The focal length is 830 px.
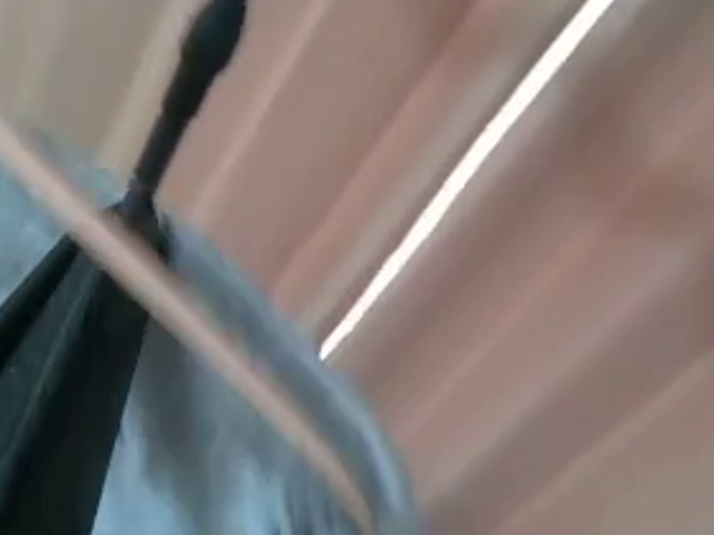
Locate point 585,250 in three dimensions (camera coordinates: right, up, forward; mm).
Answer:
(200, 14, 715)

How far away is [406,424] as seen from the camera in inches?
36.60

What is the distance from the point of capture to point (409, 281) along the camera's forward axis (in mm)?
843

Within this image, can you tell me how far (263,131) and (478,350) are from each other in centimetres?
32.3

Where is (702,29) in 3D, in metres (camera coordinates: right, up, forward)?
(0.253, 0.175, 0.590)

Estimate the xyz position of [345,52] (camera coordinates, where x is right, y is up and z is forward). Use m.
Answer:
(-0.010, 0.204, 0.784)

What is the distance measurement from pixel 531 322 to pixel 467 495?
24.4 centimetres

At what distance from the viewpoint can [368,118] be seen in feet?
2.619

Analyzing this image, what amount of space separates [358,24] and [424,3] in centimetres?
7.5

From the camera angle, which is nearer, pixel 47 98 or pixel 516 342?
pixel 516 342

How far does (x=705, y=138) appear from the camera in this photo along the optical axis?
618 mm

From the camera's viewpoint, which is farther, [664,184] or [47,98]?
[47,98]

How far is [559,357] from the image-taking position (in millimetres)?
770

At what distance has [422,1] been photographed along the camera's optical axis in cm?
71.5

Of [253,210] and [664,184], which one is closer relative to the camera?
[664,184]

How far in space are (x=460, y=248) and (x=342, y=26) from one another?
9.31 inches

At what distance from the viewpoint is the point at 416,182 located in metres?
0.795

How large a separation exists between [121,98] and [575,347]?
615mm

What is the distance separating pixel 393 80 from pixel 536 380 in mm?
318

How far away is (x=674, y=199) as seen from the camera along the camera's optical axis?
651mm

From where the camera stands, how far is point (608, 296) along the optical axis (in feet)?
2.352
